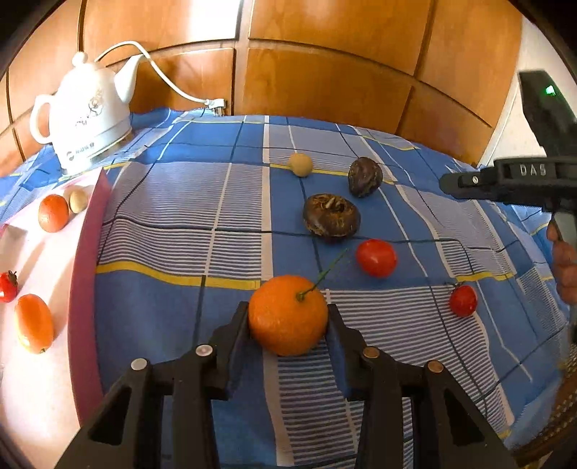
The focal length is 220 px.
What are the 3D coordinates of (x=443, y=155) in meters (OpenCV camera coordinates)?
(0.414, -0.253, 0.435)

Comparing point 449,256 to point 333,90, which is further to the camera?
point 333,90

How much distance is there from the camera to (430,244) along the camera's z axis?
0.625 feet

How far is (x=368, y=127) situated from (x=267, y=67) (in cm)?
26.2

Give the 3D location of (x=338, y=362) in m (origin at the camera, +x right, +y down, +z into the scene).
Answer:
(0.021, 0.045, 0.080)

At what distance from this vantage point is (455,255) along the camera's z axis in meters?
0.186

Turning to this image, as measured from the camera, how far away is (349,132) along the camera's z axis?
357 mm

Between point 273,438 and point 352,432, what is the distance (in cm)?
4.0

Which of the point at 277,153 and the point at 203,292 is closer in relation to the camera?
the point at 203,292

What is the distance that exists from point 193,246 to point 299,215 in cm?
9.1

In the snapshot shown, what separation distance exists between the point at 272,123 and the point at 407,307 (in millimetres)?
346

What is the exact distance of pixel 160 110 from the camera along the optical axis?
1.117 feet

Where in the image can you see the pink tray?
(83, 274)

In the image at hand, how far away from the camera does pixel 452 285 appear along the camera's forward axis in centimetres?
15.9

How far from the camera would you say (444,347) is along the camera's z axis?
118 millimetres

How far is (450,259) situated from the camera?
0.591 ft

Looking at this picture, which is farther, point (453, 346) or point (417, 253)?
point (417, 253)

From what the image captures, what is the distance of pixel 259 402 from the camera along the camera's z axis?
0.087 meters
